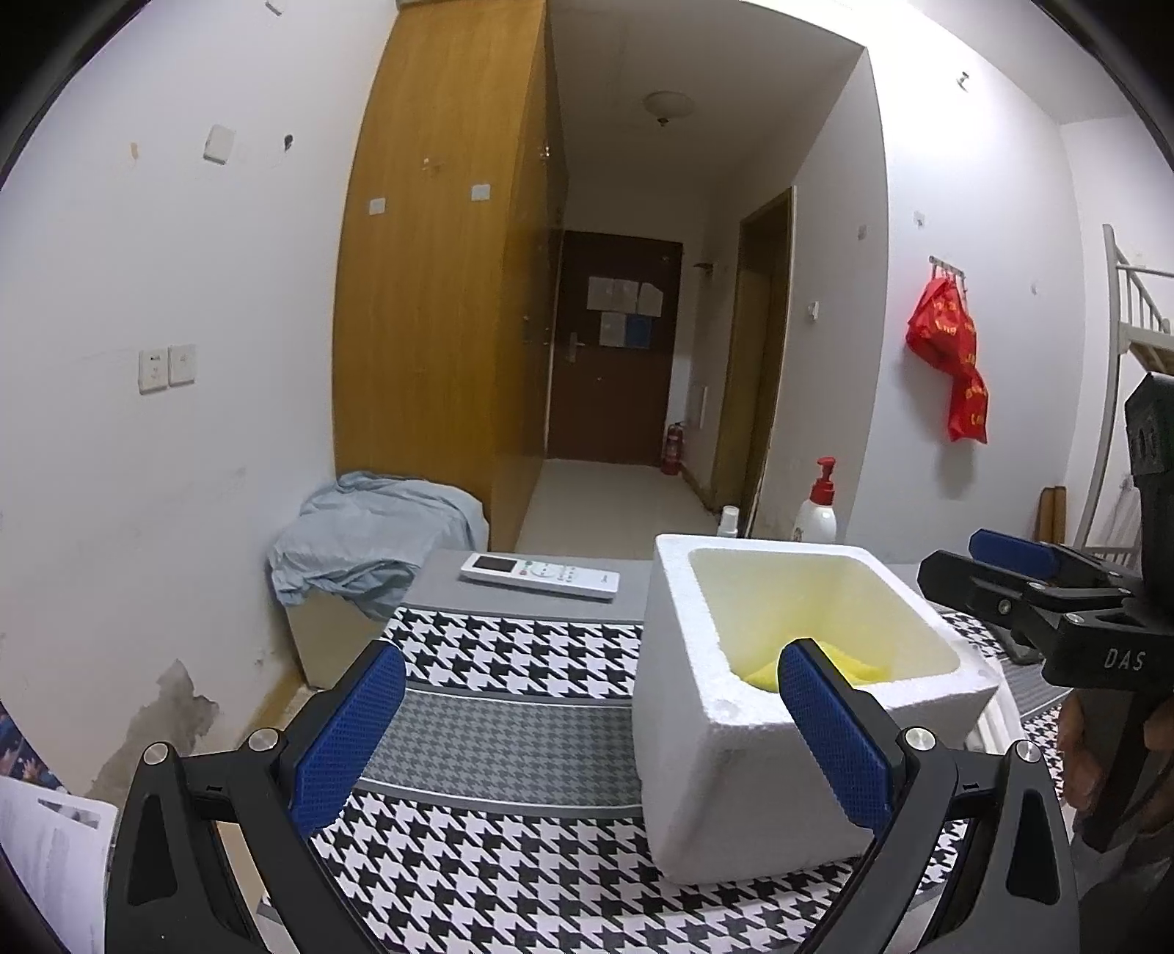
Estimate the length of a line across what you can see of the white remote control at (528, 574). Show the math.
True size: about 19.6 cm
Opposite edges: (462, 564), (618, 589)
Size in pixels = sqrt((618 - 462)^2 + (589 - 564)^2) = 158 px
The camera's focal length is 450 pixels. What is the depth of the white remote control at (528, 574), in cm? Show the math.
Distance = focal length * true size / size in pixels = 450 * 19.6 / 158 = 55.8 cm
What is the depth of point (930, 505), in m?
1.428
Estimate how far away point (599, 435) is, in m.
4.024
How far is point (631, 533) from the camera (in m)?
2.666
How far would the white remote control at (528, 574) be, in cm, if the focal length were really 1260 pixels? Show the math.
Distance = focal length * true size / size in pixels = 1260 * 19.6 / 158 = 156.3 cm
